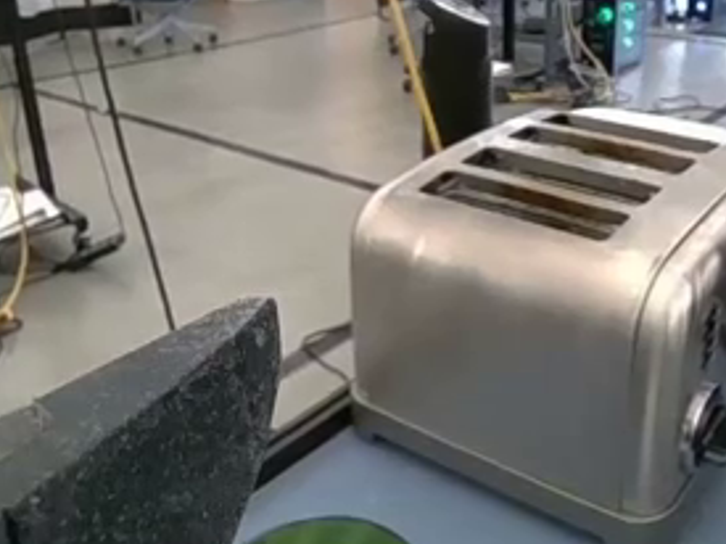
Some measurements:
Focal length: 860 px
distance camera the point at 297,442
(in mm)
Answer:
635 mm.
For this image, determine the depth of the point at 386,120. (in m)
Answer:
4.059 m.
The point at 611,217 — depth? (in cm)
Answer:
51.5 cm.
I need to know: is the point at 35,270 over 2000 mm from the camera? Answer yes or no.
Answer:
Yes.
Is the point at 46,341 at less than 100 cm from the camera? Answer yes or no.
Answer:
No.
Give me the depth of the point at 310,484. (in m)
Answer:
0.607 m.
